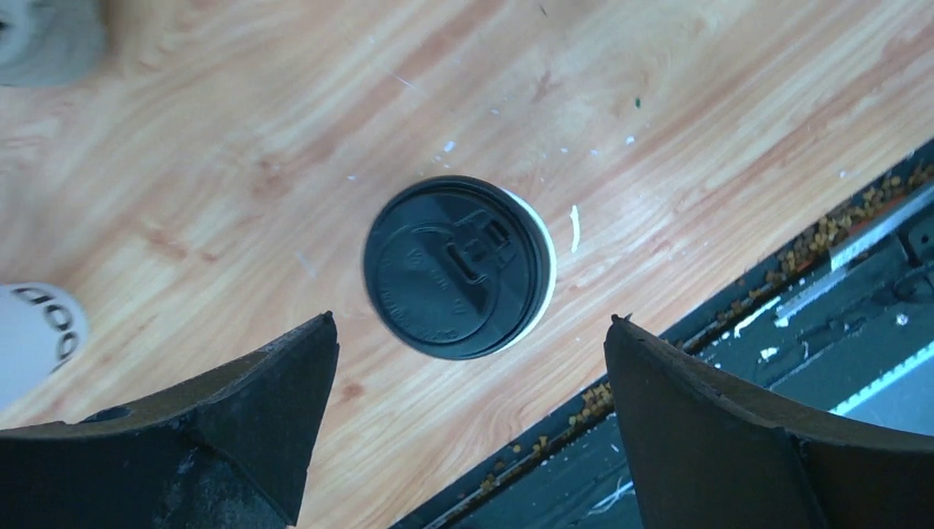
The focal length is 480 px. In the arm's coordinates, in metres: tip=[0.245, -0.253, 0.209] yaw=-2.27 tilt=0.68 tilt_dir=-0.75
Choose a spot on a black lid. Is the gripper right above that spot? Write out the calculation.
Black lid: pixel (457, 267)
Spot straight below the gripper: (464, 274)
Offset right in the picture ~ -0.003 m
Offset up in the picture ~ 0.004 m
Picture right, in the arm's axes = (cos(yaw), sin(yaw)) = (cos(-2.27), sin(-2.27)) = (-0.644, -0.765)
Picture up, in the arm's axes = (-sin(yaw), cos(yaw)) = (0.765, -0.644)
Move = offset right * picture right + offset up * picture up = -0.003 * (-0.644, -0.765) + 0.004 * (0.765, -0.644) = (0.005, 0.000) m
Goal = tip + move = (0.245, -0.253) + (0.005, 0.000) = (0.250, -0.253) m
Distance to move = sqrt(0.005**2 + 0.000**2) = 0.005 m
Lined up (within 0.02 m)? 0.005 < 0.02, so yes
